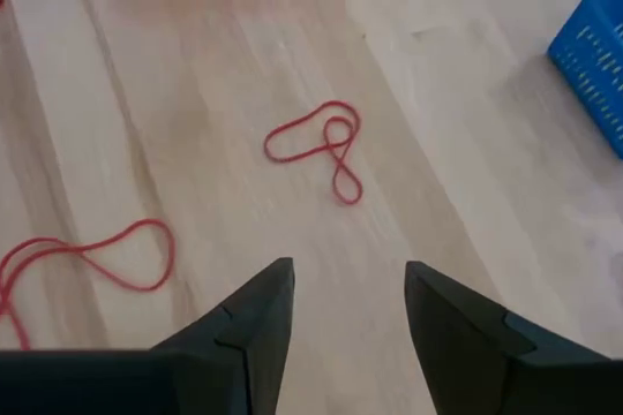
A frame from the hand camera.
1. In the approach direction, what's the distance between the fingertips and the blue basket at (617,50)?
21.9 centimeters
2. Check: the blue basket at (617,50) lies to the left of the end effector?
no
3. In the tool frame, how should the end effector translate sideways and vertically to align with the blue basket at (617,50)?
right 22.2 centimeters and up 7.1 centimeters
